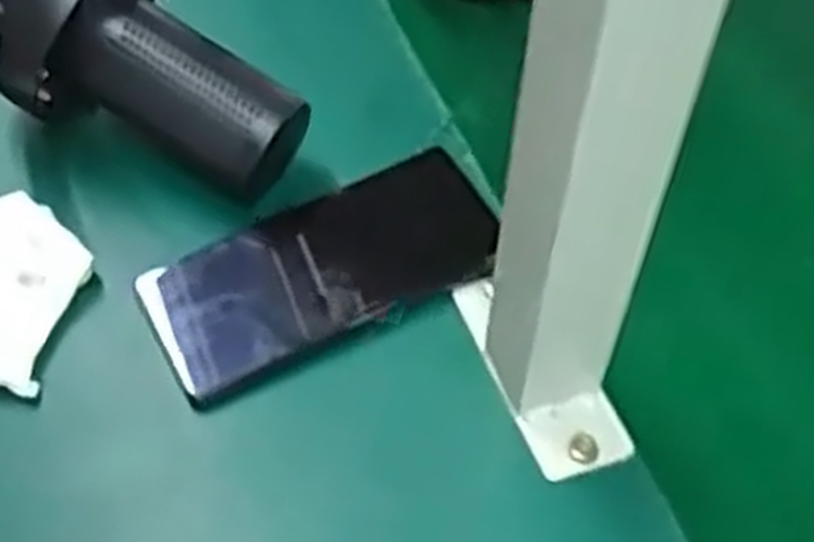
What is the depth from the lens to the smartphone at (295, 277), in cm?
53.7
